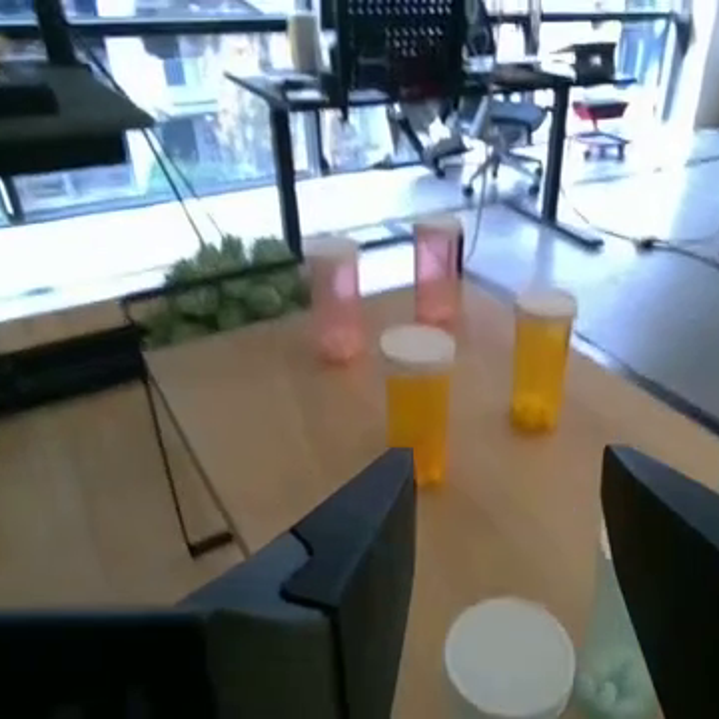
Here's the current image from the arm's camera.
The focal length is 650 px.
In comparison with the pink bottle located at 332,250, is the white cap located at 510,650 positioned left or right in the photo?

right

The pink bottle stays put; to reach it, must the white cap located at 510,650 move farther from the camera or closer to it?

farther

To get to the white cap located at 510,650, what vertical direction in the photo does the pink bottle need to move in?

down

